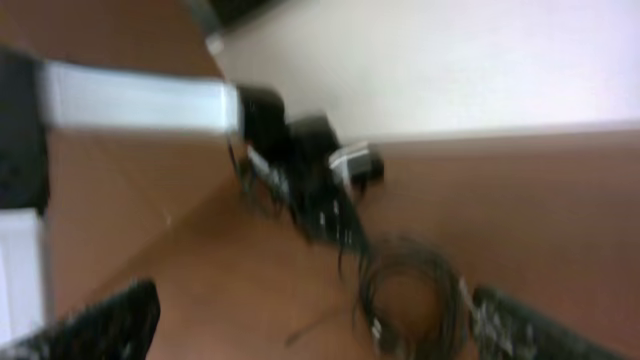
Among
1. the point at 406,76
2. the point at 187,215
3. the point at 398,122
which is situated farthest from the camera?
the point at 187,215

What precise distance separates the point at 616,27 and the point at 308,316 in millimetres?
591

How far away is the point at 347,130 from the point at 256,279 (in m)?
0.468

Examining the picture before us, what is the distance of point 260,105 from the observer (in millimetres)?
387

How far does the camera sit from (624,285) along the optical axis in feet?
1.079

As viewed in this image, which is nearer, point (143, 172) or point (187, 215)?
point (143, 172)

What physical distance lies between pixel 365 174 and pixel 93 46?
80.6 cm

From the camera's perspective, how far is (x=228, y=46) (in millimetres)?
986

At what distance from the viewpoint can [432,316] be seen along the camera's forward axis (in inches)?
15.27

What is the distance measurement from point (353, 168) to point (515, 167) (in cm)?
32.8

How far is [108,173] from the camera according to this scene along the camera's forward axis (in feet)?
2.784

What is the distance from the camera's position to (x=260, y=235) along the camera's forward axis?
0.723 meters

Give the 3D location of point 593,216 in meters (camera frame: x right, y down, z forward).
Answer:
(0.353, 0.048, 0.410)

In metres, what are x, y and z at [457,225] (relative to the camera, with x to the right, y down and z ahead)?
(0.215, 0.071, 0.496)

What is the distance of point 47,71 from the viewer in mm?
271

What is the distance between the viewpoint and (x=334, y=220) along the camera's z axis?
37.3cm

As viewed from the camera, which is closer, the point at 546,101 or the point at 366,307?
the point at 366,307

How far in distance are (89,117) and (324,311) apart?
1.218 ft

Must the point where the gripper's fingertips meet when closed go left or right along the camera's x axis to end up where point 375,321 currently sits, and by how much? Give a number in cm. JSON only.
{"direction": "right", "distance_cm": 7.5}

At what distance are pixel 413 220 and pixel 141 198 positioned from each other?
0.749 meters

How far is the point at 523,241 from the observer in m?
0.422

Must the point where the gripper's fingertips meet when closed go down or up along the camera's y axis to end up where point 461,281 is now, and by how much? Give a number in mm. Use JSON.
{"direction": "down", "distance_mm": 96}

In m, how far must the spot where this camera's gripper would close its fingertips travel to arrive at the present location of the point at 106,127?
0.303

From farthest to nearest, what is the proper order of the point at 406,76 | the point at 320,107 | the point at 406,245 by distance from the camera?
the point at 320,107, the point at 406,76, the point at 406,245

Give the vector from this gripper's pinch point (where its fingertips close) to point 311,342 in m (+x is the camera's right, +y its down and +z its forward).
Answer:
(-0.007, 0.183, 0.335)

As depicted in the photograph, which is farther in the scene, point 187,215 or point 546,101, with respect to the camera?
point 187,215

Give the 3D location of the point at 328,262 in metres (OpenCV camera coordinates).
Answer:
(0.019, 0.142, 0.552)
